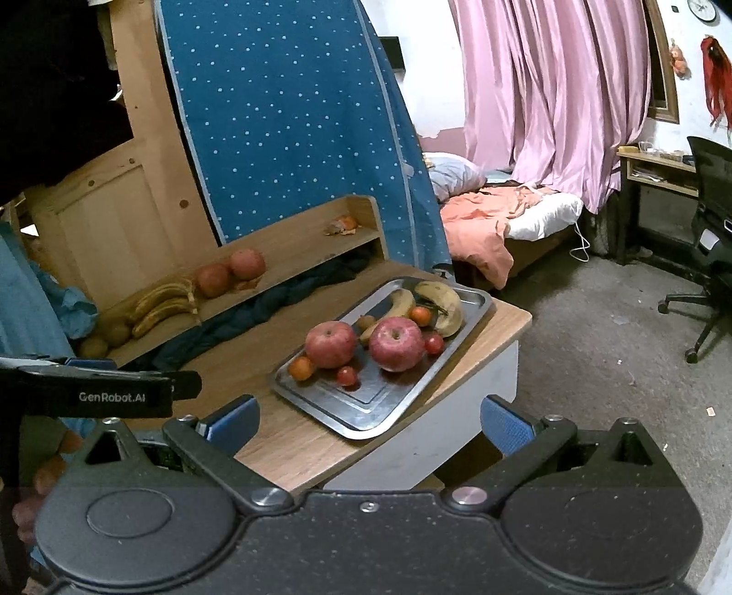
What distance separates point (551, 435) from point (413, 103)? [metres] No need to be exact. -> 3.62 m
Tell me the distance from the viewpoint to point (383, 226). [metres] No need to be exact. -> 0.80 m
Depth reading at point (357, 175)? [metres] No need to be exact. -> 0.72 m
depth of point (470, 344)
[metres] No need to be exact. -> 0.43 m
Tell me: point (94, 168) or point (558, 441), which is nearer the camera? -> point (558, 441)
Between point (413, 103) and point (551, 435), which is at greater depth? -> point (413, 103)
